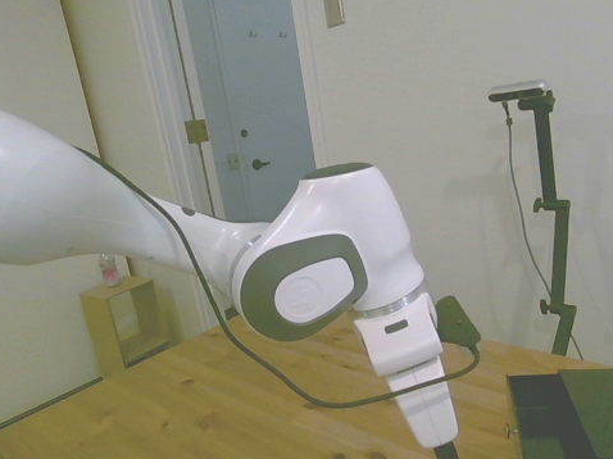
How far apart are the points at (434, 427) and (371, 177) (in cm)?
22.4
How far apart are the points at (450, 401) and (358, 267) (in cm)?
14.0
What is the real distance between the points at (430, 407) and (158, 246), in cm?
28.9
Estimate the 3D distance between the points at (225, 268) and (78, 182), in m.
0.16
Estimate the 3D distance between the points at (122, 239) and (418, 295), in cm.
27.5
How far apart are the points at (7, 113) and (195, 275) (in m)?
0.22
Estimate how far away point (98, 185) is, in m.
0.40
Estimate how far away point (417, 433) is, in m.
0.44
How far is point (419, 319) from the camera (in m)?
0.46
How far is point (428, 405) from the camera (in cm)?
43.3
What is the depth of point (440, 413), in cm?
43.4
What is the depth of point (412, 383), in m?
0.43
